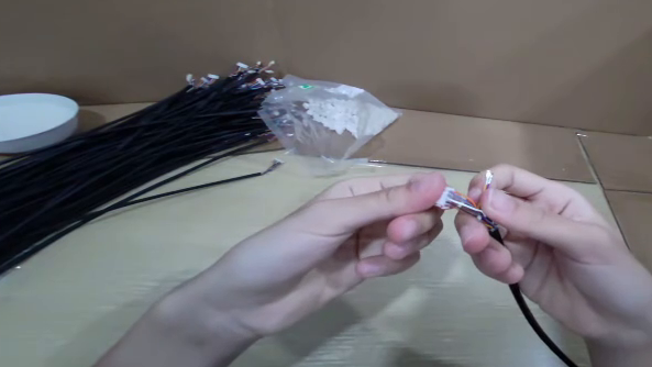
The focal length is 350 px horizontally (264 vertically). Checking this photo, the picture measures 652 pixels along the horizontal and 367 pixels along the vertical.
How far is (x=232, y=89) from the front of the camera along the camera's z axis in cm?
59.5

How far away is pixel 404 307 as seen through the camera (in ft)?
1.311

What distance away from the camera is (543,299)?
0.577 ft

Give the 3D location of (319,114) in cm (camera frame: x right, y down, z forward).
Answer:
(-1.3, -14.9, 61.2)

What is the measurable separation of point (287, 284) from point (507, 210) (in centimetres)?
10.4

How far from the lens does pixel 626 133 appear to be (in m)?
0.545

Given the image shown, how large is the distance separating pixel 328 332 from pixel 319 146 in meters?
0.296

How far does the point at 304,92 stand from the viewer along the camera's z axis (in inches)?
20.08

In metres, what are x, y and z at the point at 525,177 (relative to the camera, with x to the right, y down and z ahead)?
(0.099, -0.001, 0.167)

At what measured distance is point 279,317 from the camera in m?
0.196

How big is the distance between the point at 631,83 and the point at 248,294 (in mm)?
649

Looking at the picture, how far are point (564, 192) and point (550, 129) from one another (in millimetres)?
510

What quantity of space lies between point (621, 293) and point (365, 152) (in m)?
0.451

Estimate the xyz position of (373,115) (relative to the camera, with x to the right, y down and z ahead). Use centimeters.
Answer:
(7.1, -15.0, 60.2)

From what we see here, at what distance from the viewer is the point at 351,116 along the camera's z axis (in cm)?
60.5

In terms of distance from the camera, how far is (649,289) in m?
0.135

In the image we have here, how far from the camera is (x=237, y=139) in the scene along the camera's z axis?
0.597 m
